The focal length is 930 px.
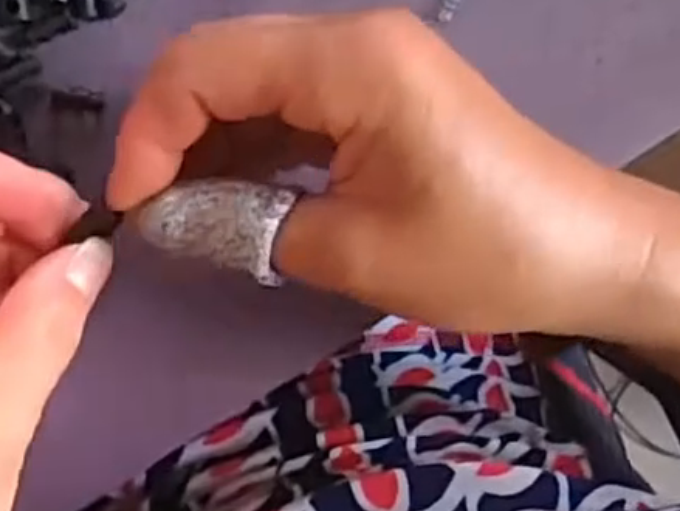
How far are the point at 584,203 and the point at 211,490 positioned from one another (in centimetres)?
17.2

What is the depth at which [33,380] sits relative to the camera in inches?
8.68

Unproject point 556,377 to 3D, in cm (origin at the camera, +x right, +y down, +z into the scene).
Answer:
(10.2, 5.7, 44.2)

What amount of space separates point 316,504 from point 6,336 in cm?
11.5

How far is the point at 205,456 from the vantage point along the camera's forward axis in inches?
13.80

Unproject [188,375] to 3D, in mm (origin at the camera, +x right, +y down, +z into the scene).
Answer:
(-50, 39, 306)

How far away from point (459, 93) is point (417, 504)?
5.44 inches

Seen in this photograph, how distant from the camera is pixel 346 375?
14.91 inches

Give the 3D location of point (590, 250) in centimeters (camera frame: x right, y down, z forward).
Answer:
(6.0, -0.1, 22.4)

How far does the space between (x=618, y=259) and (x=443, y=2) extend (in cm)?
12.5

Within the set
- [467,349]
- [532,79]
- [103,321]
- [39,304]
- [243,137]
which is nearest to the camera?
[39,304]

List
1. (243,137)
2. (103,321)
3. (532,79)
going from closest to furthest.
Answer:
(243,137) < (103,321) < (532,79)

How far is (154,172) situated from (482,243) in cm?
8.3

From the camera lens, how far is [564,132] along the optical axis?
1.075 feet

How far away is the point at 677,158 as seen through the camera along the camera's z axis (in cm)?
65.2

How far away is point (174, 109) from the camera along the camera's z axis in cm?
21.9

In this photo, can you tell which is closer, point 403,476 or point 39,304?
point 39,304

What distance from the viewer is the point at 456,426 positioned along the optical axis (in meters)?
0.357

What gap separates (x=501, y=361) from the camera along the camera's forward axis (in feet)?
1.365

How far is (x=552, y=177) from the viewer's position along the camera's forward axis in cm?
22.2

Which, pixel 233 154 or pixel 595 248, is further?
pixel 233 154

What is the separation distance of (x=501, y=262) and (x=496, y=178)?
2.0 cm

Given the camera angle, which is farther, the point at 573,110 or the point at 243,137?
the point at 573,110
